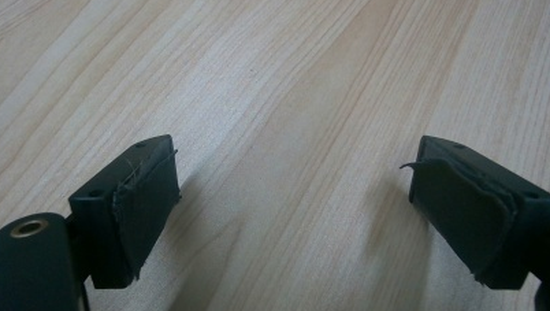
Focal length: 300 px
Query: Let me know the depth of pixel column 218, row 306. A rough figure will do.
Result: 87 mm.
Query: Could you work out the distance between pixel column 212, row 110 and pixel column 203, row 204? A rough figure will do.
Result: Estimated: 38 mm.
Query: Depth to pixel column 212, row 110, please. A rough figure will do.
Result: Close to 116 mm.
Query: How far does the camera sit from pixel column 182, row 80? A rough figure will do.
Result: That's 122 mm.
Query: What is the Euclidean distance between pixel column 182, row 80 and pixel column 218, row 306? A rough figure will do.
Result: That's roughly 86 mm.
Query: Find the distance between pixel column 371, row 217 and the camera. A rough figure will do.
Result: About 99 mm from the camera.
Query: Distance of pixel column 219, row 177 from camera < 180 mm?
Result: Yes.
Query: What's the distance from my viewpoint to pixel column 203, row 204? A rough figure will do.
Result: Pixel column 203, row 204 sits about 100 mm away.
